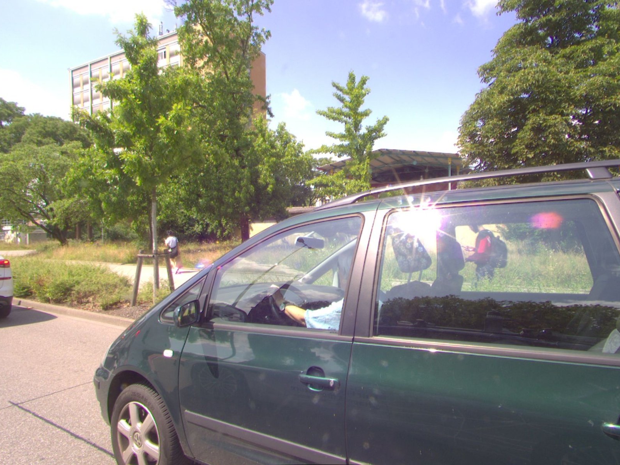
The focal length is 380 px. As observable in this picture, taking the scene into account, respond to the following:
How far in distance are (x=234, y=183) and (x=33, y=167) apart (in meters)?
21.2

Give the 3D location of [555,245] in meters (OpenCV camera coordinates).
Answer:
(0.87, 0.04, 1.32)

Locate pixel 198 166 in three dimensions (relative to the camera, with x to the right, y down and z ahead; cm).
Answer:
(-249, -143, 865)

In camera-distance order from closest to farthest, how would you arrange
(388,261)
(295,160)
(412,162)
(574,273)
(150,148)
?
(574,273) < (388,261) < (150,148) < (295,160) < (412,162)

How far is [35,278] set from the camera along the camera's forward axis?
9764mm

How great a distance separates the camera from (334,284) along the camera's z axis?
3440mm

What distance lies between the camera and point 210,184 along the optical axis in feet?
63.1

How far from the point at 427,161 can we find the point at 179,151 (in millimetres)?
41617

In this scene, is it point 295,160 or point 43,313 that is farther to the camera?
point 295,160

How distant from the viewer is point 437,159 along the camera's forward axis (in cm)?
4058

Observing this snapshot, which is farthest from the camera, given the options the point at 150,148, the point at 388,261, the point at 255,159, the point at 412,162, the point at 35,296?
the point at 412,162

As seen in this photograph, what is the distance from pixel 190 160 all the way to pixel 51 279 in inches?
175

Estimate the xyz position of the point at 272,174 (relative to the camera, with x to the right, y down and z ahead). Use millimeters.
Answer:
(-1800, -2701, 18761)

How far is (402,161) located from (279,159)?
33990 millimetres

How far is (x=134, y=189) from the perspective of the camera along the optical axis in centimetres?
800

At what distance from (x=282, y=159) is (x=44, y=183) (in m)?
20.8

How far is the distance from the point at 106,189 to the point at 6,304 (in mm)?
12133

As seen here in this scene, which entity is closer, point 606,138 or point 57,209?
point 606,138

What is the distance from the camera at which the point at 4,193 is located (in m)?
25.7

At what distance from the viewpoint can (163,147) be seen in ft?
24.9

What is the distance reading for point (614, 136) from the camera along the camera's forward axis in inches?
483

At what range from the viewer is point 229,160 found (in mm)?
9038
